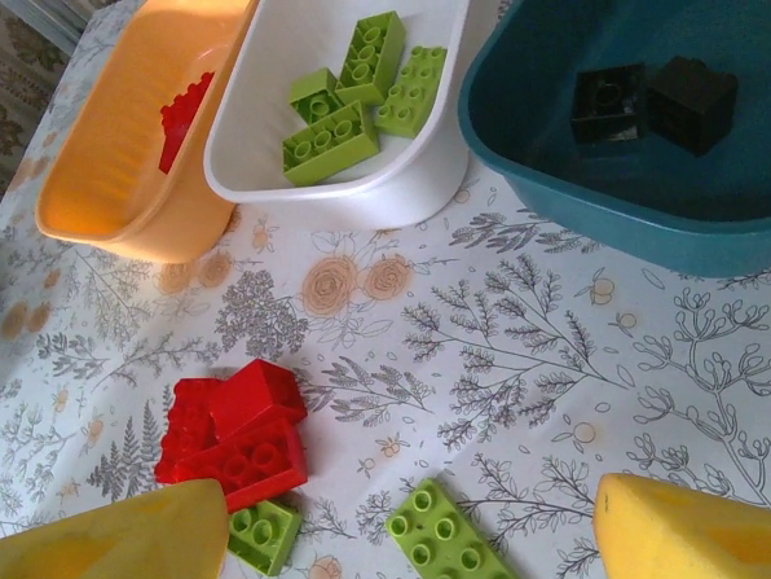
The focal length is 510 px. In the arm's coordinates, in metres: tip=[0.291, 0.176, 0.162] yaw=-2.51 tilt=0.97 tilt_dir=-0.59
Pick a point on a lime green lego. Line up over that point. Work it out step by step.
Lime green lego: pixel (468, 577)
Where the gripper would land: (564, 527)
Gap right in the picture ≈ -0.041 m
Gap up in the picture ≈ -0.018 m
Picture right, in the arm's axes = (cos(yaw), sin(yaw)) = (cos(-2.51), sin(-2.51)) = (-0.807, -0.590)
Picture up, in the arm's axes = (-sin(yaw), cos(yaw)) = (0.590, -0.807)
Move = gap right · picture right + gap up · picture up = -0.041 · (-0.807, -0.590) + (-0.018) · (0.590, -0.807) = (0.022, 0.039) m
Goal = tip + move = (0.291, 0.176) + (0.022, 0.039) = (0.313, 0.215) m
Distance to move = √(0.022² + 0.039²) = 0.045 m
Lined up to begin with (within 0.02 m)? 0.045 ≥ 0.02, so no
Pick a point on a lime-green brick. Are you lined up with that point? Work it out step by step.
Lime-green brick: pixel (342, 139)
Where the gripper would land: (564, 527)
Gap right in the picture ≈ -0.099 m
Gap up in the picture ≈ 0.232 m
Picture right, in the arm's axes = (cos(yaw), sin(yaw)) = (cos(-2.51), sin(-2.51)) = (-0.807, -0.590)
Picture up, in the arm's axes = (-sin(yaw), cos(yaw)) = (0.590, -0.807)
Move = gap right · picture right + gap up · picture up = -0.099 · (-0.807, -0.590) + 0.232 · (0.590, -0.807) = (0.217, -0.129) m
Goal = tip + move = (0.291, 0.176) + (0.217, -0.129) = (0.508, 0.047) m
Distance to move = √(0.217² + (-0.129)²) = 0.252 m
Lined up (within 0.02 m)? 0.252 ≥ 0.02, so no
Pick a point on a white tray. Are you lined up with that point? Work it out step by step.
White tray: pixel (295, 38)
Where the gripper would land: (564, 527)
Gap right in the picture ≈ -0.134 m
Gap up in the picture ≈ 0.332 m
Picture right, in the arm's axes = (cos(yaw), sin(yaw)) = (cos(-2.51), sin(-2.51)) = (-0.807, -0.590)
Picture up, in the arm's axes = (-sin(yaw), cos(yaw)) = (0.590, -0.807)
Move = gap right · picture right + gap up · picture up = -0.134 · (-0.807, -0.590) + 0.332 · (0.590, -0.807) = (0.304, -0.189) m
Goal = tip + move = (0.291, 0.176) + (0.304, -0.189) = (0.595, -0.013) m
Distance to move = √(0.304² + (-0.189)²) = 0.358 m
Lined up (within 0.02 m)? 0.358 ≥ 0.02, so no
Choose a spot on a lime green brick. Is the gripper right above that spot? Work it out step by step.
Lime green brick: pixel (377, 45)
Where the gripper would land: (564, 527)
Gap right in the picture ≈ -0.073 m
Gap up in the picture ≈ 0.305 m
Picture right, in the arm's axes = (cos(yaw), sin(yaw)) = (cos(-2.51), sin(-2.51)) = (-0.807, -0.590)
Picture up, in the arm's axes = (-sin(yaw), cos(yaw)) = (0.590, -0.807)
Move = gap right · picture right + gap up · picture up = -0.073 · (-0.807, -0.590) + 0.305 · (0.590, -0.807) = (0.239, -0.203) m
Goal = tip + move = (0.291, 0.176) + (0.239, -0.203) = (0.530, -0.027) m
Distance to move = √(0.239² + (-0.203)²) = 0.314 m
Lined up (within 0.02 m)? 0.314 ≥ 0.02, so no
